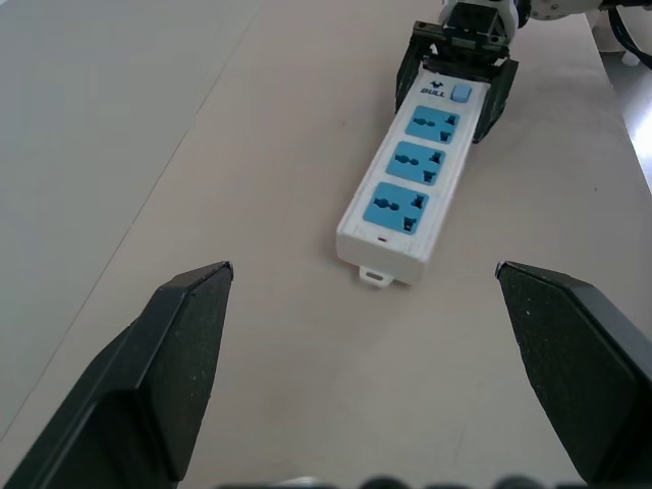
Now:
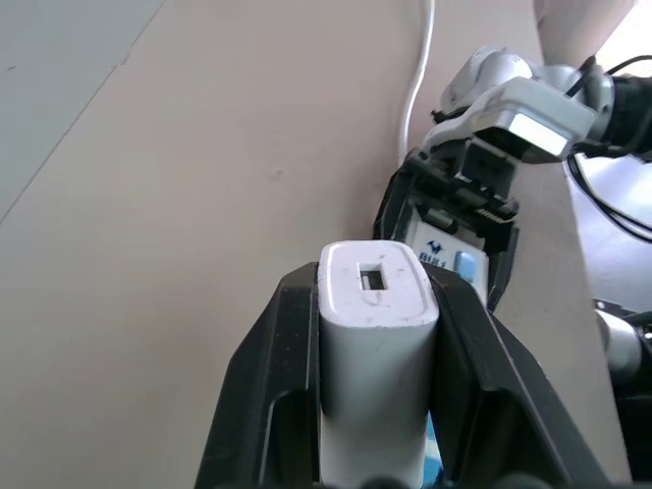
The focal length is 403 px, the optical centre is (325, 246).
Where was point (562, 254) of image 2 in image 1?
[588, 116]
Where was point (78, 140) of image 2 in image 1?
[186, 98]
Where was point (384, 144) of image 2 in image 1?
hidden
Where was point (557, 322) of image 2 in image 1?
[586, 163]
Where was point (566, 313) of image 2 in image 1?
[595, 156]
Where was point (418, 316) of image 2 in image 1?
moved
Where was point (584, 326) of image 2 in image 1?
[614, 163]
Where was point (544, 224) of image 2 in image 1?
[568, 98]
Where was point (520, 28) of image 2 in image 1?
out of view
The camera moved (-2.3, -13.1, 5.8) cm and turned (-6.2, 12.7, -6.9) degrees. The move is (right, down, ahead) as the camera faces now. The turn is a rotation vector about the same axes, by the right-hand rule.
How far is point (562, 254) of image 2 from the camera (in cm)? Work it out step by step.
Same point in image 1: (588, 116)
Lens distortion: small
With the camera's turn undone = (588, 116) rotated by (6.2, -12.7, 6.9) degrees = (496, 109)
Parallax in y = 109 - 254 = -145 px
Pixels from centre = 109 - 246 = -137 px
Depth = (focal length * move down - pixels from centre * move ahead) / parallax = (403 * (-13.1) - (-137) * 5.8) / (-145) = (-5279.3 - (-794.6)) / (-145) = -4484.7 / (-145) = 30.9 cm
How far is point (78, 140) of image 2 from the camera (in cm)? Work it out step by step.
Same point in image 1: (186, 98)
Lens distortion: small
With the camera's turn undone = (186, 98) rotated by (6.2, -12.7, 6.9) degrees = (91, 2)
Parallax in y = 2 - 140 = -138 px
Pixels from centre = 2 - 246 = -244 px
Depth = (focal length * move down - pixels from centre * move ahead) / parallax = (403 * (-13.1) - (-244) * 5.8) / (-138) = (-5279.3 - (-1415.2)) / (-138) = -3864.1 / (-138) = 28.0 cm
